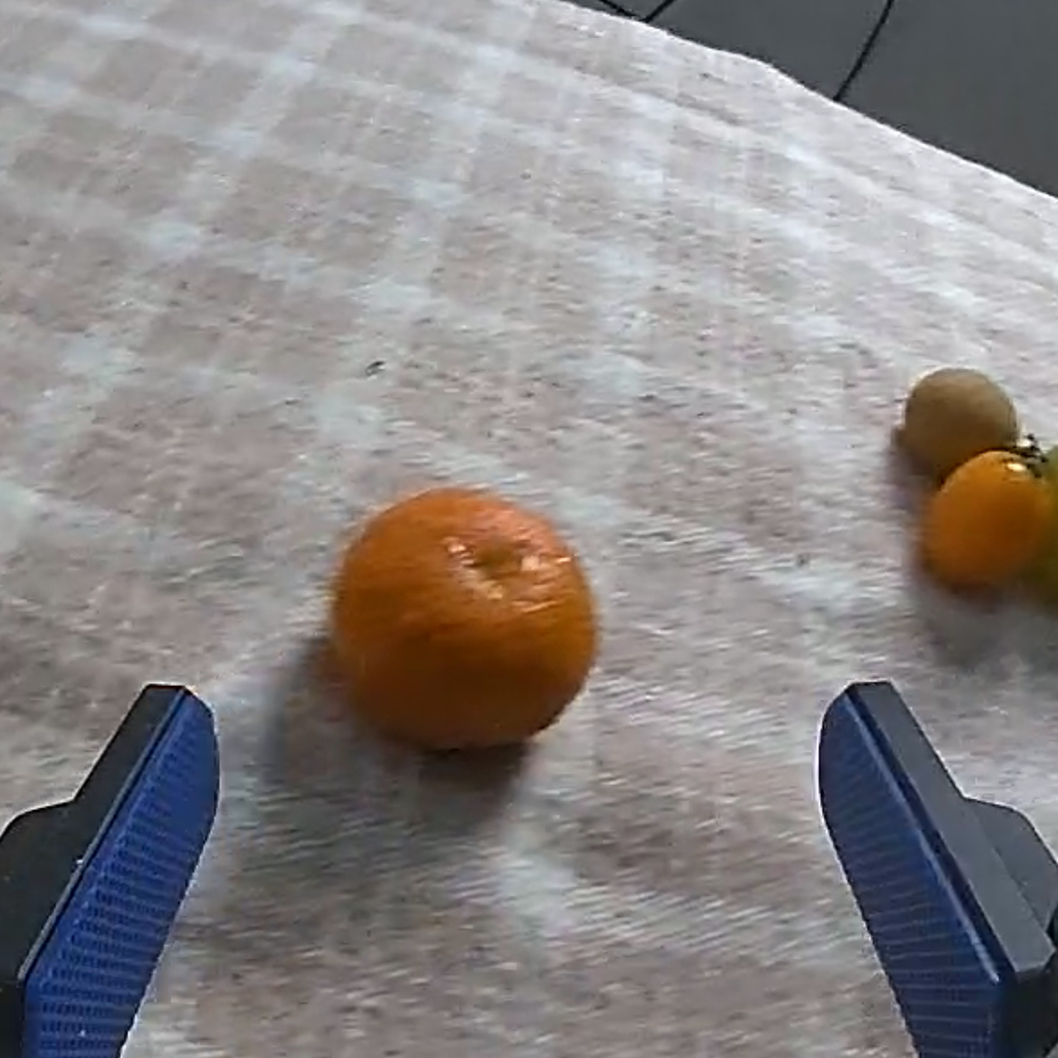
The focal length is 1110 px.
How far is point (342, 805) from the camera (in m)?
0.153
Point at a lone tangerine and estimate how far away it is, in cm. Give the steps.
Location: (466, 618)
Edges: (326, 619), (598, 619)
Size in pixels = 598 − 326 = 272 px
Physical size ≈ 3.9 cm
Depth = focal length × physical size / size in pixels = 1110 × 3.9 / 272 = 15.9 cm
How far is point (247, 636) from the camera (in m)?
0.168
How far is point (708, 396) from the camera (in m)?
0.239
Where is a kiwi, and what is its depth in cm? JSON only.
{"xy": [956, 420], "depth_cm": 23.2}
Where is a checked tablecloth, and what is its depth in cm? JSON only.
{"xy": [8, 227], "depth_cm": 21.4}
